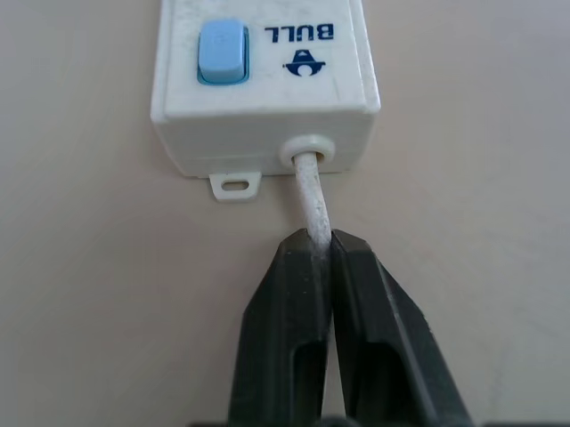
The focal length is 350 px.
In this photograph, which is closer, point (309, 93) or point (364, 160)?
point (309, 93)

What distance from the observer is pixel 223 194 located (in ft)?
0.370

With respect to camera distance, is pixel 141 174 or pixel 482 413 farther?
pixel 141 174

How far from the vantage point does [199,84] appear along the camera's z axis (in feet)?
0.313

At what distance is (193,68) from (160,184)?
40 millimetres

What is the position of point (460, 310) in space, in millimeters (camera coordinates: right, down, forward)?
(50, 28, 101)

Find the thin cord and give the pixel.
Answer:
[312,191]

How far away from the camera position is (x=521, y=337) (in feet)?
0.321

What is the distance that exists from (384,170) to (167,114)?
6.9 cm

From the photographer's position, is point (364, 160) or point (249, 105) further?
point (364, 160)

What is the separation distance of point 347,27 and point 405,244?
67mm

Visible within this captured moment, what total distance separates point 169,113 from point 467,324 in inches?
3.98

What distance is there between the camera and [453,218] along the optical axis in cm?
11.0

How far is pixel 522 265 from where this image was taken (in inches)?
4.14

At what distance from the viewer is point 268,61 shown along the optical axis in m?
0.098

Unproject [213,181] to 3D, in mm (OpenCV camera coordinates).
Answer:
(-23, -11, 114)

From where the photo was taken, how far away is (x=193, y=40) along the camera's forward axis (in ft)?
0.329

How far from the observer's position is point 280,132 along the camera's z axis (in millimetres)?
99
